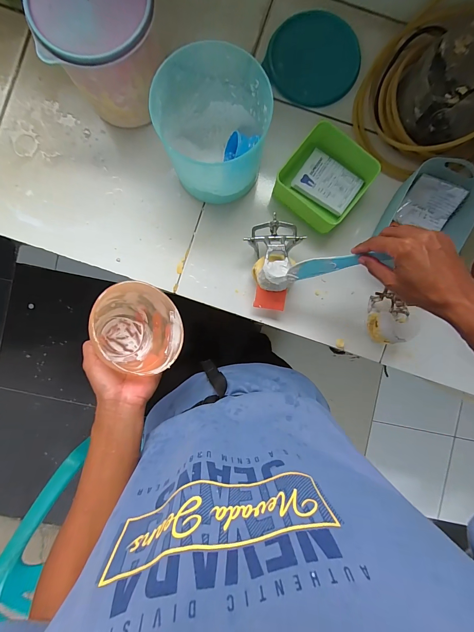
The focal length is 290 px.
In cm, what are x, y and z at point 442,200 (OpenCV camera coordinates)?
(35.3, -19.9, 49.6)

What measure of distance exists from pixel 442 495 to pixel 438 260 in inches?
64.31

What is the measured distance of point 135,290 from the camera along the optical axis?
40.4 centimetres

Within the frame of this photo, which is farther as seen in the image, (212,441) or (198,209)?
(198,209)

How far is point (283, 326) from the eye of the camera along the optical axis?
0.54 meters

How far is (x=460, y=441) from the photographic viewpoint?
4.426 ft

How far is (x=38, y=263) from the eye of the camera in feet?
4.43

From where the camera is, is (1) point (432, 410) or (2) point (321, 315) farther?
(1) point (432, 410)

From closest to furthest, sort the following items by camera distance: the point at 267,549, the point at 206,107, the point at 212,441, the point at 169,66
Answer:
1. the point at 267,549
2. the point at 212,441
3. the point at 169,66
4. the point at 206,107

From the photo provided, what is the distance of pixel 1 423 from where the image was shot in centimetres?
140.4

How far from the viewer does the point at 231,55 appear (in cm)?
39.2

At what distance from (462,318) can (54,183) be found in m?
0.67

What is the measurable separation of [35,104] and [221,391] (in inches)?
24.39

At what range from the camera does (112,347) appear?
1.341ft

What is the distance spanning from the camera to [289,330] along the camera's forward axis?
0.54m

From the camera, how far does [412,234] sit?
0.33 metres

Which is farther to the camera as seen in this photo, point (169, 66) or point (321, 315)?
point (321, 315)

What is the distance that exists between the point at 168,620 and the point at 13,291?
63.18 inches

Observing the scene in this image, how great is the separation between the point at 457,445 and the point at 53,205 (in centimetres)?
180.1

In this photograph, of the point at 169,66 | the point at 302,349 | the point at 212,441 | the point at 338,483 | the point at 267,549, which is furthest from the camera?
the point at 302,349

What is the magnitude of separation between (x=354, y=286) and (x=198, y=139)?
38.6 cm

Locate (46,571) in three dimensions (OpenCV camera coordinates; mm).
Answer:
(-205, 275, 311)

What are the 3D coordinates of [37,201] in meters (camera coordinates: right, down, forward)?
(-0.365, -0.210, 0.529)
